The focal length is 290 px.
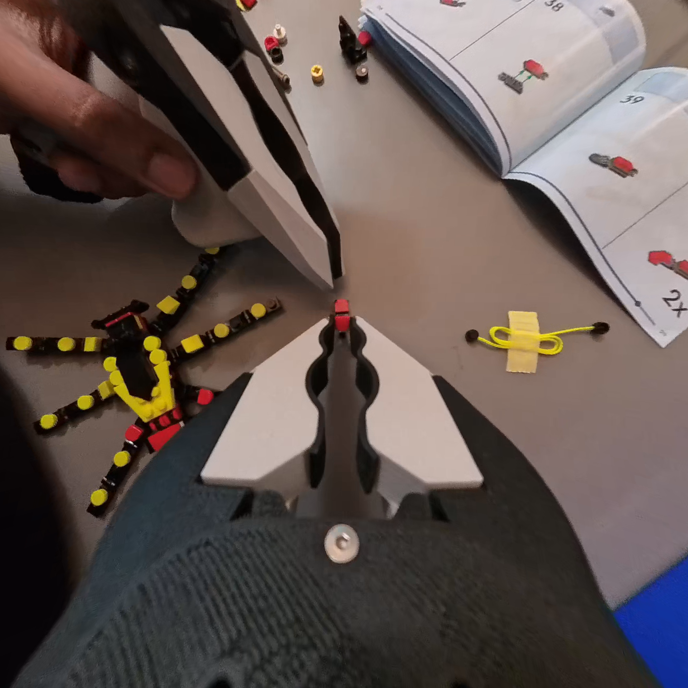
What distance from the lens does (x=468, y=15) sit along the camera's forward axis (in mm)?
164

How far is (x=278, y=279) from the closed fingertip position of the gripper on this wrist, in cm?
5.1

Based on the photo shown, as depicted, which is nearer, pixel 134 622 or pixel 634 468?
pixel 134 622

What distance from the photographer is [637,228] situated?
0.15 metres

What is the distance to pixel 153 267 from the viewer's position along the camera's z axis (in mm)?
177

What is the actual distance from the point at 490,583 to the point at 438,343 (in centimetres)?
12.9

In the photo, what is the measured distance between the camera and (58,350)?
0.17 metres

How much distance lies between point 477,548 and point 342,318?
0.12 meters

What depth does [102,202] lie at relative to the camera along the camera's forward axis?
18.3 centimetres

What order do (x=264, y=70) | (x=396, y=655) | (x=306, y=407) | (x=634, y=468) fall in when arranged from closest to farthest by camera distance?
(x=396, y=655), (x=306, y=407), (x=264, y=70), (x=634, y=468)

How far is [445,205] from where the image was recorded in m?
0.17

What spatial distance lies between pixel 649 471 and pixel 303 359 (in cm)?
19.4

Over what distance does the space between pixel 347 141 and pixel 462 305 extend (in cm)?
12.3

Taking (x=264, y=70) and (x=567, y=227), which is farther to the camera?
(x=567, y=227)

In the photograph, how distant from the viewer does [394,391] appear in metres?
0.09

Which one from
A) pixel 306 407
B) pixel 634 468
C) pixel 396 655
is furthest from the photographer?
pixel 634 468

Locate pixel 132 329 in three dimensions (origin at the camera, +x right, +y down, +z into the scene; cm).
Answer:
(-11.3, -0.8, 15.3)

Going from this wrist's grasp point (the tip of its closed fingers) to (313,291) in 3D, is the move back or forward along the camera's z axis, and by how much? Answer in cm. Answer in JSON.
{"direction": "forward", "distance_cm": 1.9}

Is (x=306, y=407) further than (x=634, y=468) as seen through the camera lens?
No

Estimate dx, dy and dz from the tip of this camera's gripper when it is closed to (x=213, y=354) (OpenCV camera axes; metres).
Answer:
(-0.078, 0.020, 0.019)

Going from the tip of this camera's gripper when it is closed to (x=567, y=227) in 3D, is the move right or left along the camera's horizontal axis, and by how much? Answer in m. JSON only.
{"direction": "right", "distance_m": 0.128}

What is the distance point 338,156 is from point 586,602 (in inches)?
8.23

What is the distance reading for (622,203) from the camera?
15.2cm

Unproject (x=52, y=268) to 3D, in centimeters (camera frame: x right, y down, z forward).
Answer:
(-18.2, -4.7, 18.1)

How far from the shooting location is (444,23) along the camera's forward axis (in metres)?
0.16

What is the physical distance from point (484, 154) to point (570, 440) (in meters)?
0.17

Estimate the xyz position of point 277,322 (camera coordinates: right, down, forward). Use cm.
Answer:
(-3.9, -1.3, 17.1)
